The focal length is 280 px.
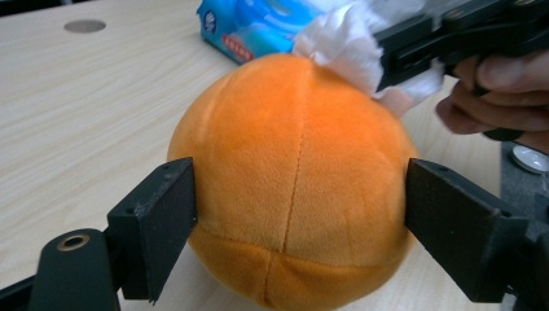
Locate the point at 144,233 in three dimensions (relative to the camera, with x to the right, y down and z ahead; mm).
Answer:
(-29, 17, 62)

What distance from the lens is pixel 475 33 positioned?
112mm

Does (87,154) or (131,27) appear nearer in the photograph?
(87,154)

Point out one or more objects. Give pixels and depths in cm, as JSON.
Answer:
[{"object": "ball", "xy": [291, 175], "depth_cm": 8.2}]

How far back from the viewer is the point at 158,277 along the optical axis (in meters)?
0.068

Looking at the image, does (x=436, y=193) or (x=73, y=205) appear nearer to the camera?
(x=436, y=193)

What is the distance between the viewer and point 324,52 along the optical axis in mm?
98

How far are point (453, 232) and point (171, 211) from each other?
75 millimetres

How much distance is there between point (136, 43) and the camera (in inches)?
14.15

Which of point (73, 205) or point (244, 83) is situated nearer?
point (244, 83)

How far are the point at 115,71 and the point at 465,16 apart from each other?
0.319 metres

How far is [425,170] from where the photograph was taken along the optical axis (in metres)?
0.085

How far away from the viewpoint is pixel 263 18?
309 mm

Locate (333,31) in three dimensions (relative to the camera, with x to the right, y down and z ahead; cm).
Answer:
(2.3, -4.9, 11.0)

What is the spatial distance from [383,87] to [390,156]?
4.5 centimetres

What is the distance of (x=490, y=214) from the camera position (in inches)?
2.49

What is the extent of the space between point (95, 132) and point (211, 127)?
196mm

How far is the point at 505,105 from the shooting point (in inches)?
6.38
